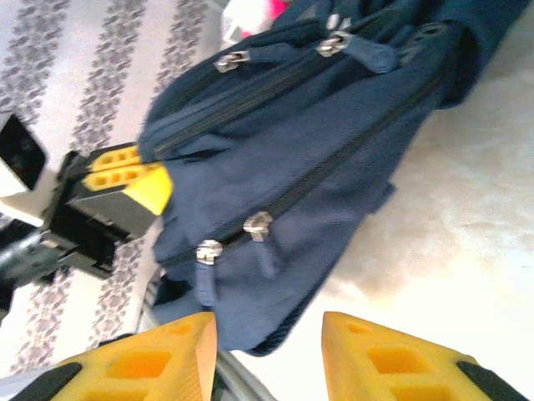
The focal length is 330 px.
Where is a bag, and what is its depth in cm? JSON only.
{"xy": [280, 139], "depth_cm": 18.2}
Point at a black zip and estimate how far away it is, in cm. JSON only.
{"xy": [330, 163], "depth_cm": 18.2}
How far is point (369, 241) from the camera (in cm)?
33.0
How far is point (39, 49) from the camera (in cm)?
62.8
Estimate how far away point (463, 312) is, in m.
0.248
